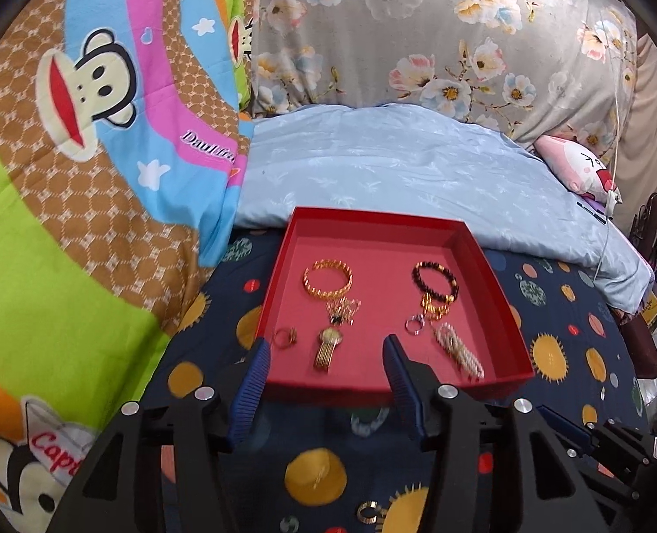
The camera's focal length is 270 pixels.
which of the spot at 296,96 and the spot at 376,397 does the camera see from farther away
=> The spot at 296,96, I'd say.
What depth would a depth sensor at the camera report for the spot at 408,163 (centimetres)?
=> It's roughly 54.4 centimeters from the lens.
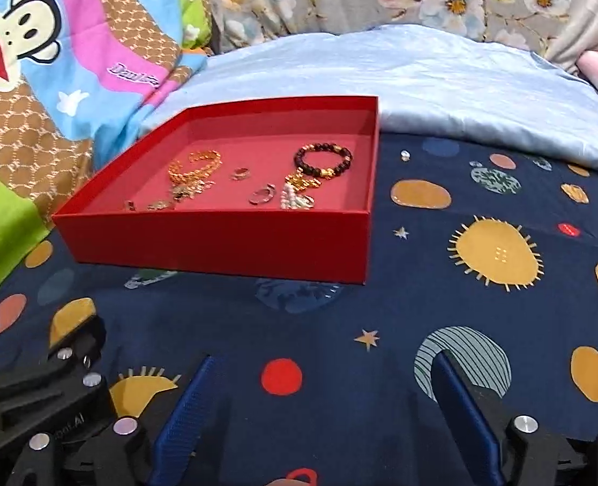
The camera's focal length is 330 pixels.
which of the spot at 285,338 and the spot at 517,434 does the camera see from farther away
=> The spot at 285,338, I'd say.
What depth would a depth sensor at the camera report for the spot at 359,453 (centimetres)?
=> It's roughly 11.5 centimeters from the lens.
